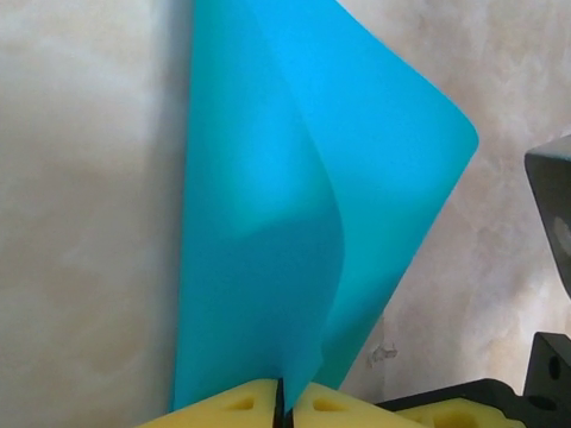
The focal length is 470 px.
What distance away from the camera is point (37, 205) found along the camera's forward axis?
0.250 feet

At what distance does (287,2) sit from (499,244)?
131 mm

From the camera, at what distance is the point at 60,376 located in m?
0.08

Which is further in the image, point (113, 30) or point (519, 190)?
point (519, 190)

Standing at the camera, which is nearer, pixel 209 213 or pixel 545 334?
pixel 209 213

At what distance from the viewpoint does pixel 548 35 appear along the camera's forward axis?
196 mm

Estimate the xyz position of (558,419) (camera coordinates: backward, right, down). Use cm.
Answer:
(-10.6, 6.3, 4.8)

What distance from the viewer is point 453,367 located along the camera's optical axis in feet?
0.56

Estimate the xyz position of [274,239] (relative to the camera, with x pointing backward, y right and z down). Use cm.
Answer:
(-8.2, -0.2, 0.4)

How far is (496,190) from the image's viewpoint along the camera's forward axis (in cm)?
18.0

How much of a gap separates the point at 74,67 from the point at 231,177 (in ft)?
0.10

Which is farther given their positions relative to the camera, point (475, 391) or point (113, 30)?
point (475, 391)

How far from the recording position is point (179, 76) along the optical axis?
0.09m

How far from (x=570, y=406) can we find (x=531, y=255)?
0.331ft

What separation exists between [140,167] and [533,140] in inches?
6.76

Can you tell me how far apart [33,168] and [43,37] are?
21 mm

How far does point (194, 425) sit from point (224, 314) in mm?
21

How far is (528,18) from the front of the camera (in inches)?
7.16

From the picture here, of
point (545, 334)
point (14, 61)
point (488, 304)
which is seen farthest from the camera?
point (488, 304)

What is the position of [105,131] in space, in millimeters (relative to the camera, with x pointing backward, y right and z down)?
(-82, -32, -14)

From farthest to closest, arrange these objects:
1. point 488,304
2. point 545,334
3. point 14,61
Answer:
point 488,304
point 545,334
point 14,61

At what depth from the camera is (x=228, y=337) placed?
86 millimetres

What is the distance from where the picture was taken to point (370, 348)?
13.8cm
